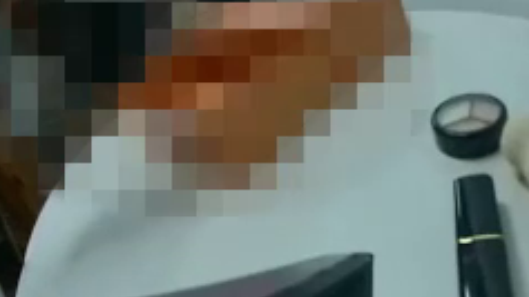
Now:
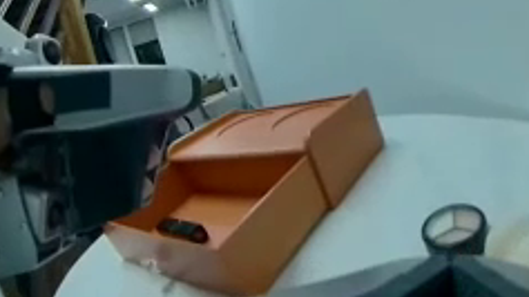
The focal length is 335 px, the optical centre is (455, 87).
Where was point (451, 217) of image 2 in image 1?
[468, 107]
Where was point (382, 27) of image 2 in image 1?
out of view
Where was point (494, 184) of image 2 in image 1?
[522, 79]
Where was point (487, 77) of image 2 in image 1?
out of view
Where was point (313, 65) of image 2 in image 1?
out of view
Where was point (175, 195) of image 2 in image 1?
[188, 76]
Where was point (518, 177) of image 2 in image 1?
out of view
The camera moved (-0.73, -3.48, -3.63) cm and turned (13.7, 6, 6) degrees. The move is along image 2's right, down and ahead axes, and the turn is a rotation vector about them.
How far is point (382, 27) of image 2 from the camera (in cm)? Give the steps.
Same point in image 1: out of view, so can't triangulate
Depth ~ 64.8 cm
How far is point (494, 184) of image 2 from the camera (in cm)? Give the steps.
Same point in image 1: (522, 79)
Lens distortion: small
Without the rotation = (522, 79) rotated by (-13.7, -6, -6) degrees = (490, 154)
Parallax in y = 154 - 184 = -30 px
Pixels from centre = 154 - 87 = 67 px
Depth = (focal length * move down - pixels from centre * move ahead) / parallax = (335 * (-3.48) - 67 * (-3.63)) / (-30) = (-1165.8 - (-243.21)) / (-30) = -922.59 / (-30) = 30.8 cm
